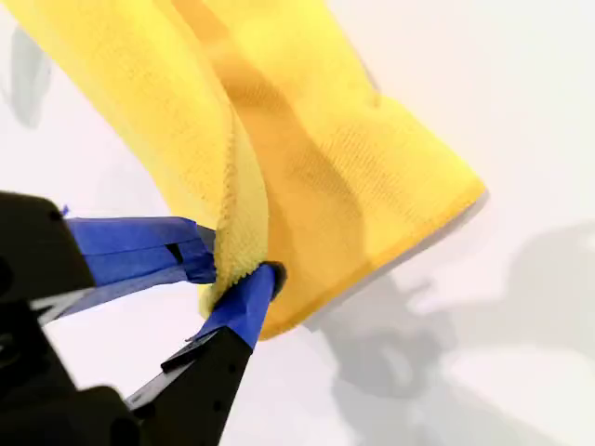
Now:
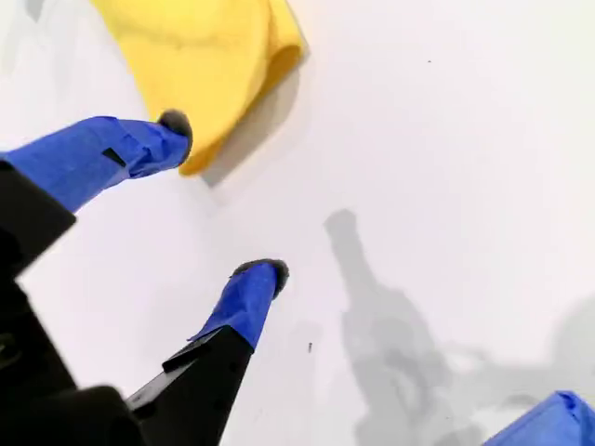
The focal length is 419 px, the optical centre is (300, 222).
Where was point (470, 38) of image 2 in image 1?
out of view
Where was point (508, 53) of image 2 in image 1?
out of view
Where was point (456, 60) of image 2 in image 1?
out of view
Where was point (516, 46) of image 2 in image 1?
out of view
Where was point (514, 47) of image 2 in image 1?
out of view
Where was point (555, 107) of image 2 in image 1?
out of view
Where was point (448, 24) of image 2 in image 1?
out of view
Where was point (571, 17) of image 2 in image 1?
out of view
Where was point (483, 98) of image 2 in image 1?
out of view
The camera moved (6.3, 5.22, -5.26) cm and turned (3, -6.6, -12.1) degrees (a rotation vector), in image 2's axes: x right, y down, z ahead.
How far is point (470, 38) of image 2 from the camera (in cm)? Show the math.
In image 1: out of view, so can't triangulate
Estimated depth ≈ 16.4 cm
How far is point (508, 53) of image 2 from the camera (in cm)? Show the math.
In image 1: out of view, so can't triangulate
Estimated depth ≈ 15.7 cm
